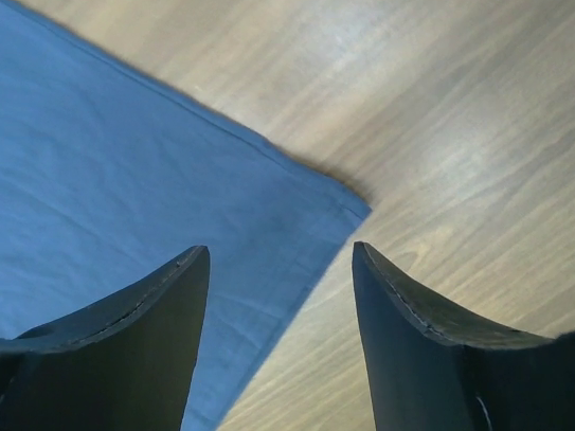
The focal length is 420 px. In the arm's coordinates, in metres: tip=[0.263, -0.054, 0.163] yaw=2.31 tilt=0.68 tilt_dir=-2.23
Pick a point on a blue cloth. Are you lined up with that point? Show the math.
Blue cloth: at (93, 172)
Where the gripper would land if lowered vertically: (315, 184)
Gap right in the picture ≈ -0.160 m
Gap up in the picture ≈ 0.007 m
Picture right, in the arm's axes = (cos(yaw), sin(yaw)) = (cos(2.31), sin(2.31)) = (-0.674, 0.739)
Picture up, in the arm's axes = (-sin(yaw), cos(yaw)) = (-0.739, -0.674)
Move = gap right × picture right + gap up × picture up = -0.160 × (-0.674, 0.739) + 0.007 × (-0.739, -0.674) = (0.103, -0.123) m
New position = tip + move = (0.263, -0.054) + (0.103, -0.123) = (0.366, -0.177) m
Length of the move = √(0.103² + (-0.123)²) = 0.160 m
Lined up (within 0.02 m)? 0.160 ≥ 0.02, so no
